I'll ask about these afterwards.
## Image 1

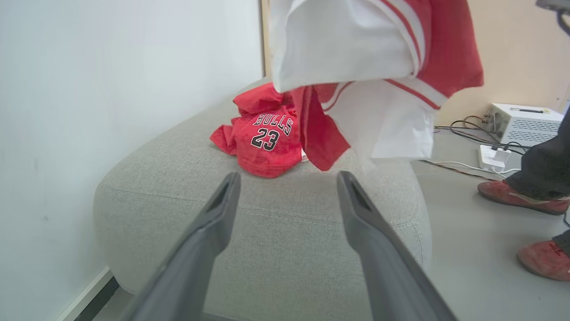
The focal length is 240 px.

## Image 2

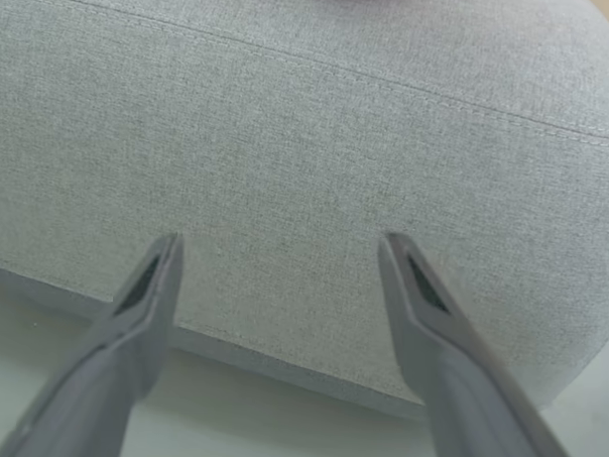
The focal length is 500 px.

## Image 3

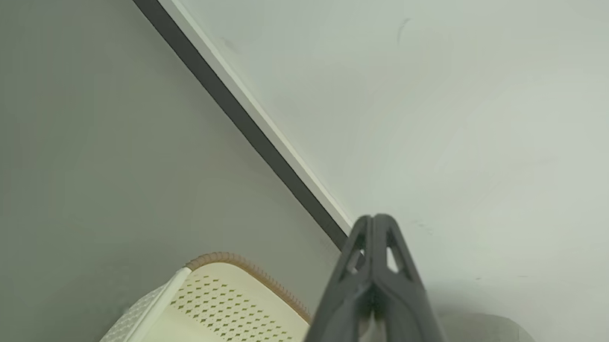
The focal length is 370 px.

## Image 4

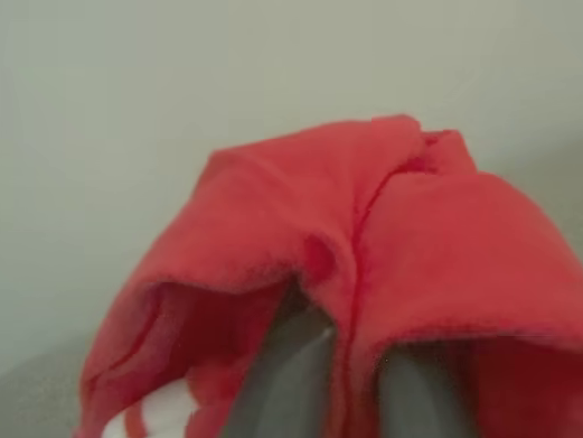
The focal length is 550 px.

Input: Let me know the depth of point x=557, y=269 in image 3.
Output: 66.5cm.
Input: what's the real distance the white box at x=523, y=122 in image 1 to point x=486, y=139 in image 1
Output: 15.5cm.
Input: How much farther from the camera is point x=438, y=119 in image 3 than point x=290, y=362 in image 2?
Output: 21.2cm.
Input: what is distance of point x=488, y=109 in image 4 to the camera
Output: 63.1cm.
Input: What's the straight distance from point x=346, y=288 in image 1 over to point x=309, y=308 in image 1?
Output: 6.6cm.
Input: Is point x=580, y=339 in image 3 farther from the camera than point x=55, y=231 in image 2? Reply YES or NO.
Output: YES.
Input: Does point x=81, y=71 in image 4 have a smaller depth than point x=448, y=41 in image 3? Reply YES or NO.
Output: YES.
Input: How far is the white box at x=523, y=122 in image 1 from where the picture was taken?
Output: 103.1cm.
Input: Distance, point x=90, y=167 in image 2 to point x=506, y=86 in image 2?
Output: 24.2cm.
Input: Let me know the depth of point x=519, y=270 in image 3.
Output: 69.8cm.
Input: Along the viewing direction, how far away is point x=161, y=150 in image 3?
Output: 61.1cm.
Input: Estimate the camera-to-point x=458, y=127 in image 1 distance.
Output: 126.4cm.
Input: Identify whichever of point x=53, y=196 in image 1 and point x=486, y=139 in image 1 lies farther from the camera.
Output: Point x=486, y=139 in image 1.
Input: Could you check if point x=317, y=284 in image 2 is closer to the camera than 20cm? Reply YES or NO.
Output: NO.
